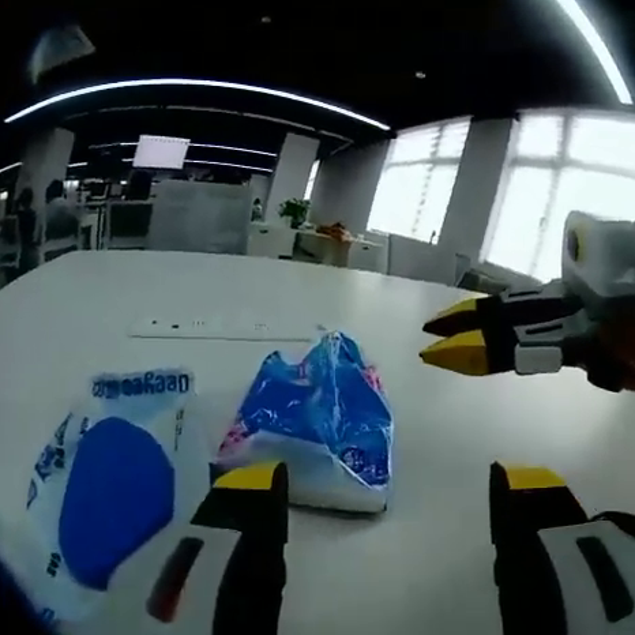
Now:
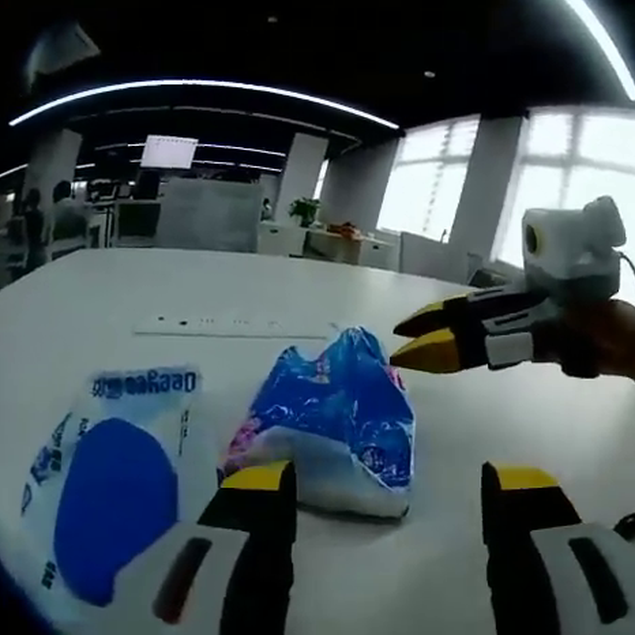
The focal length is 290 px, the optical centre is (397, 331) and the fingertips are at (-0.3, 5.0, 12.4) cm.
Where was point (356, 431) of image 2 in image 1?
[337, 433]
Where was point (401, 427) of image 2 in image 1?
[379, 428]
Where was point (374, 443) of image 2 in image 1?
[354, 444]
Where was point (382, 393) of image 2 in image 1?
[361, 396]
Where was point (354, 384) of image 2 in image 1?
[334, 388]
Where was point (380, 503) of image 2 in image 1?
[361, 500]
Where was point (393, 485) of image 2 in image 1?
[372, 484]
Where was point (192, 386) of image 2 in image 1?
[186, 387]
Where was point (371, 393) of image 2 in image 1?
[350, 396]
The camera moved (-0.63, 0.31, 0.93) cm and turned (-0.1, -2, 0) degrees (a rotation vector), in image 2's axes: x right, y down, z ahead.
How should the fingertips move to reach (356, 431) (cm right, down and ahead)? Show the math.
Same point in image 1: (337, 433)
Lens distortion: small
Without the rotation = (337, 433) rotated by (0.1, 2, 0) degrees = (348, 432)
Disparity in x = 348 - 356 = -8 px, too small to triangulate
Estimated depth ≈ 14.3 cm
Right of the camera ≈ -2.1 cm
Down from the camera ≈ 5.2 cm
From the fingertips = (right, down, depth) - fingertips = (-2.1, 5.2, 14.3) - (-0.3, 5.0, 12.4) = (-1.8, 0.2, 1.9) cm
Between the fingers? no
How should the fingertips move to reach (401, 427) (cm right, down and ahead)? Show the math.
Same point in image 1: (379, 428)
Lens distortion: too large to triangulate
Estimated depth ≈ 16.3 cm
Right of the camera ≈ 0.2 cm
Down from the camera ≈ 5.6 cm
From the fingertips = (right, down, depth) - fingertips = (0.2, 5.6, 16.3) - (-0.3, 5.0, 12.4) = (0.5, 0.6, 3.9) cm
Between the fingers? no
